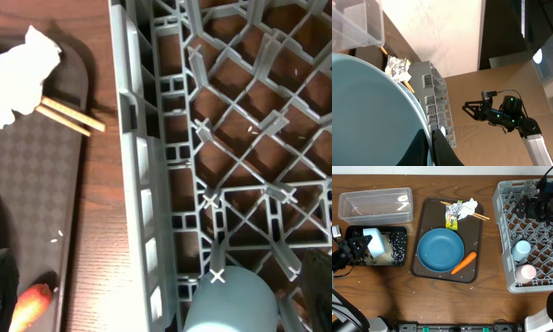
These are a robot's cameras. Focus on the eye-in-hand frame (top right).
Estimate how far from the lens the bowl near (341, 110) is.
Answer:
126 mm.
The bowl near (341, 110) from point (482, 96), distance?
Answer:
622 mm.
What's the depth to point (514, 30)?
Answer:
901 mm.
How far is point (454, 144) from me, looking through this camera?
Answer:
1046 mm.
depth from camera for point (450, 20)
Answer:
646 mm.
Quick one: depth of point (471, 114)?
Answer:
681 mm.
